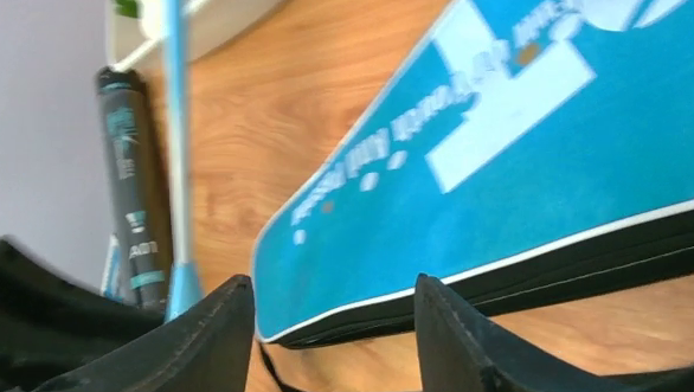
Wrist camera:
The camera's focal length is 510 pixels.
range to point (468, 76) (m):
0.26
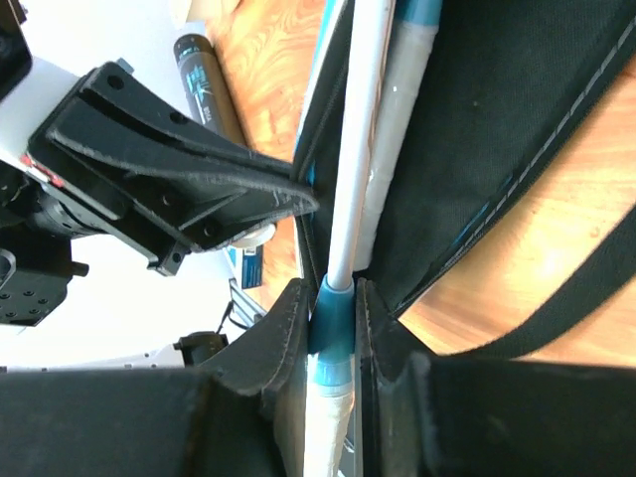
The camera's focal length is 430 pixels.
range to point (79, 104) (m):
0.19
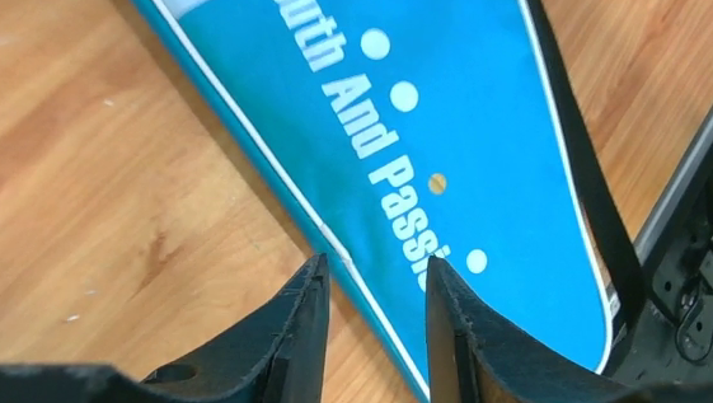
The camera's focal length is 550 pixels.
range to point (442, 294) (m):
0.11
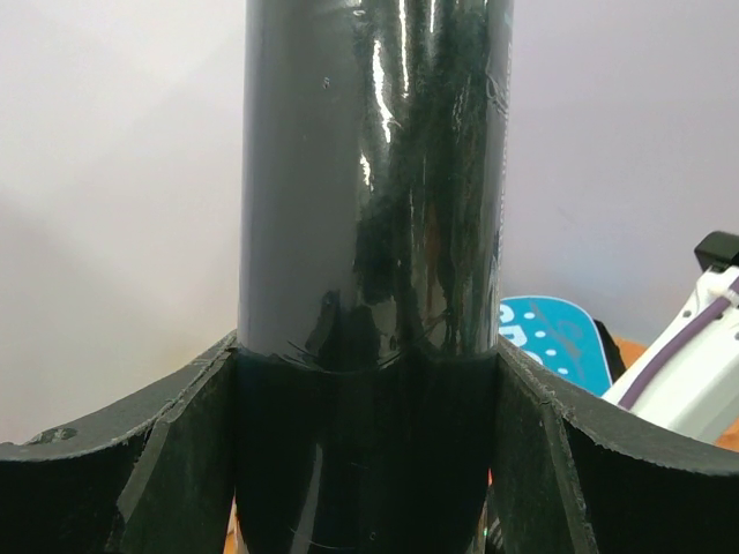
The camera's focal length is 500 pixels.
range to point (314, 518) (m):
0.10
